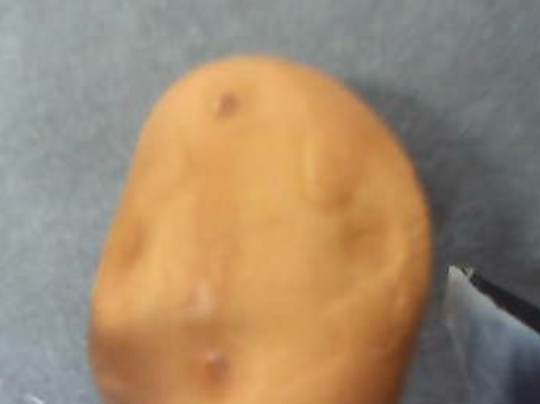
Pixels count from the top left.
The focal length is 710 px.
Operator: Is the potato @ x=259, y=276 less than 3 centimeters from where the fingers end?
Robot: Yep
